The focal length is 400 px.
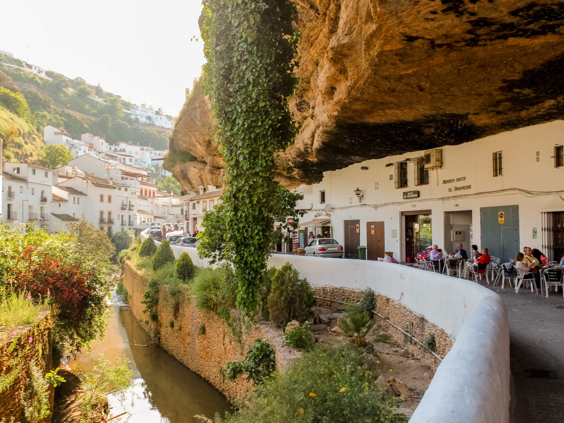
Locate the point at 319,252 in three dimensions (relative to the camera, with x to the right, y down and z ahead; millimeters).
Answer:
(1913, 2043, 20204)

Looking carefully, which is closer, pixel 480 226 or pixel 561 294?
pixel 561 294

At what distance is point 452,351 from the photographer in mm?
2850

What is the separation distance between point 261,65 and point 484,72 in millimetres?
4972

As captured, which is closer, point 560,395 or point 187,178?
point 560,395

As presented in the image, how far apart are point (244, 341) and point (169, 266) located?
988 centimetres

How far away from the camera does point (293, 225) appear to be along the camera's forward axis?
36.5 ft

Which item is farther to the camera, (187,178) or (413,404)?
(187,178)

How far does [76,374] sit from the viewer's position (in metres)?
13.9

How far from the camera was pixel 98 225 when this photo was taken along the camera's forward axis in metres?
51.6

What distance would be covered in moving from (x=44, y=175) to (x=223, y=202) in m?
41.3

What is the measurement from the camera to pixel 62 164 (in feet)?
227

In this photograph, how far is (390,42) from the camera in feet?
23.7

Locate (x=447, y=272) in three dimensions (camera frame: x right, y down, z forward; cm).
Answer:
(537, 198, 1302)

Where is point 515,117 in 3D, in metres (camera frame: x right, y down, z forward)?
(6.56, -2.65, 11.32)

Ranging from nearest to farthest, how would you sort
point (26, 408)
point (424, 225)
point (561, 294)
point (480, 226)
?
1. point (26, 408)
2. point (561, 294)
3. point (480, 226)
4. point (424, 225)

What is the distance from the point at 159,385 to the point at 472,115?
13420 millimetres

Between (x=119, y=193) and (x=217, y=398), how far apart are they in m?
49.1

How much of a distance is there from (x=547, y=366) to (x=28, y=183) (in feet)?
155

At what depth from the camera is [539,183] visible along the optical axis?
11900 mm

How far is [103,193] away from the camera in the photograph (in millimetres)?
52899

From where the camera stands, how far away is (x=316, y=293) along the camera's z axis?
40.4 ft

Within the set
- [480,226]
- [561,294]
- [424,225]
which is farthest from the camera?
[424,225]
